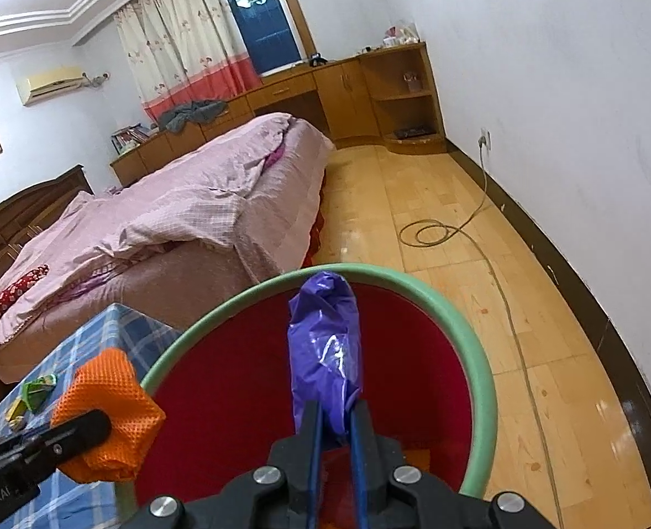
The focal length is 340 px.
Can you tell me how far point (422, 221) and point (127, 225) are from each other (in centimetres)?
118.4

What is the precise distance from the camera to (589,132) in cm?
56.7

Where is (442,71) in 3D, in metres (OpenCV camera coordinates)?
(0.657, -1.159, 1.668)

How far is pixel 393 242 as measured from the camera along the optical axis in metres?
1.408

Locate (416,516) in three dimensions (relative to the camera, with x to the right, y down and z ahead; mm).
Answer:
(20, 53, 57)

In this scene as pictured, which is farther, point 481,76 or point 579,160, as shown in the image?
point 481,76

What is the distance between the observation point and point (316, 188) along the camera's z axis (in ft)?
5.808

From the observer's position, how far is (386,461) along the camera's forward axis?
7.7cm

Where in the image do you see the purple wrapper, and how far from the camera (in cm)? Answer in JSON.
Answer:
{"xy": [326, 350], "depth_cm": 12.8}

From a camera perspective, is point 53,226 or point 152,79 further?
point 152,79

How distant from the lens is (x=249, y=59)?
287.0 cm

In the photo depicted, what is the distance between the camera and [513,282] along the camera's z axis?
0.998 m

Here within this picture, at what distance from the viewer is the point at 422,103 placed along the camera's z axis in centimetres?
226.7

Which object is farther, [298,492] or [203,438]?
[203,438]

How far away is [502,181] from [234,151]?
112.0 cm

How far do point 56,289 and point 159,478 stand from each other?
1.121m

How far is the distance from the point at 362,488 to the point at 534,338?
3.054 ft

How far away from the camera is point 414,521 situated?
0.189 feet
